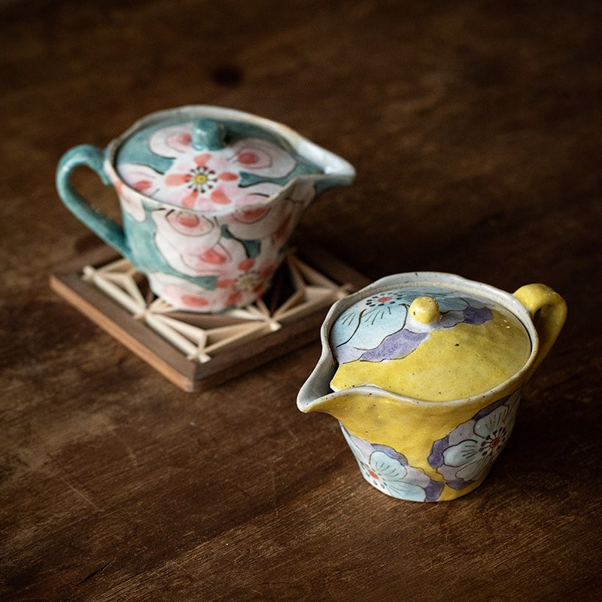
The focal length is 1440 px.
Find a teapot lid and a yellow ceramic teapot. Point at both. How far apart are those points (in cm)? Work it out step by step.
Teapot lid: at (209, 160), depth ≈ 72.2 cm
Yellow ceramic teapot: at (430, 376), depth ≈ 61.9 cm
Gap across the image ≈ 14.4 cm
Depth gap = 72.2 − 61.9 = 10.3 cm
Straight-line distance = √(gap across the image² + depth gap²) = √(14.4² + 10.3²) = 17.7 cm
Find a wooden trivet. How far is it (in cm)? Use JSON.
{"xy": [208, 333], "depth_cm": 75.5}
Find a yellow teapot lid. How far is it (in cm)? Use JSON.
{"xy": [427, 344], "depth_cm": 62.7}
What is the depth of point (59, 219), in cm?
85.9
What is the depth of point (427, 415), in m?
0.62
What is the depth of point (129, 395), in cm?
73.4
